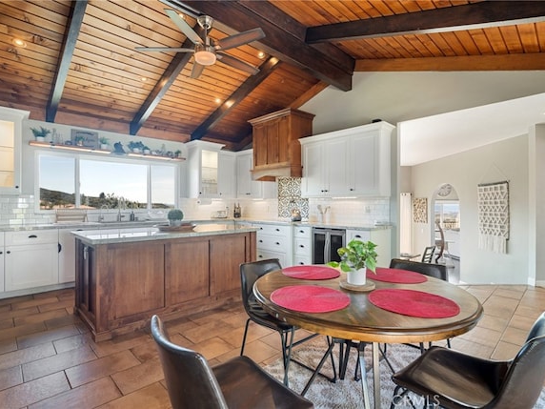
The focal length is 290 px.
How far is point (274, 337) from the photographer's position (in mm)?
2830

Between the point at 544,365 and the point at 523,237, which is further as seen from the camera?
the point at 523,237

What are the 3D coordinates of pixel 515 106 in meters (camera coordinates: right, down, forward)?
(3.23, -1.30, 3.88)

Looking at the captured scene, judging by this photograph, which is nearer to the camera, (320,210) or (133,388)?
(133,388)

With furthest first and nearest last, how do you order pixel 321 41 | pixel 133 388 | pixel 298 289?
pixel 321 41 → pixel 133 388 → pixel 298 289

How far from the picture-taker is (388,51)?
4335 mm

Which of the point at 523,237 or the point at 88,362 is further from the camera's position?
the point at 523,237

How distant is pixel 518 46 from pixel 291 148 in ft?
10.7

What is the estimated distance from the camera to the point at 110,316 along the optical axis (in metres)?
2.81

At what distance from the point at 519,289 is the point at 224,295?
4.45 m

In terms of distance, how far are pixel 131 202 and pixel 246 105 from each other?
3.02 m

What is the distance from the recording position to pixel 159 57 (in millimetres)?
4340

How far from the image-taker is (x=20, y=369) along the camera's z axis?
225 cm

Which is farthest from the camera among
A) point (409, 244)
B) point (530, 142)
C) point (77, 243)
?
point (409, 244)

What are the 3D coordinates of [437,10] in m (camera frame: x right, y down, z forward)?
(1.74, -2.03, 3.08)

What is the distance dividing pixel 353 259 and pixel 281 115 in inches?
167

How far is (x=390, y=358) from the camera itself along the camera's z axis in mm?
2430

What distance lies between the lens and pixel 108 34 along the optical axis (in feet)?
12.5

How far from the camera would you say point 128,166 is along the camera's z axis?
5762 mm

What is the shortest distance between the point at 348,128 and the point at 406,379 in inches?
172

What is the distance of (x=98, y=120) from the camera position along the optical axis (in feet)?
17.5

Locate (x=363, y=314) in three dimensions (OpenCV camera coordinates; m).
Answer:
(0.42, 0.50, 1.34)

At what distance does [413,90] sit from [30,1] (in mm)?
4971
